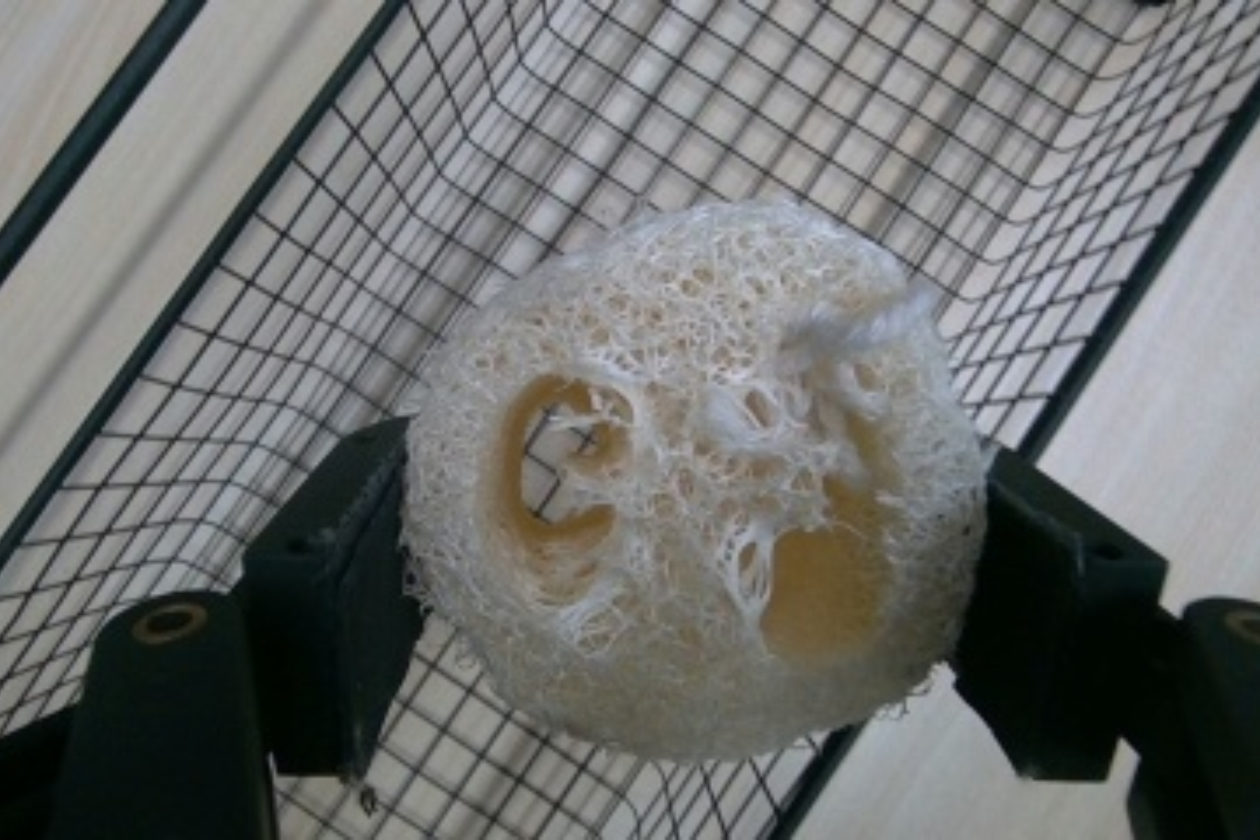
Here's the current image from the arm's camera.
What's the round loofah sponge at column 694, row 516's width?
Maybe 4.9 cm.

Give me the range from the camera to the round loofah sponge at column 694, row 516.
Somewhere near 6.6 cm.

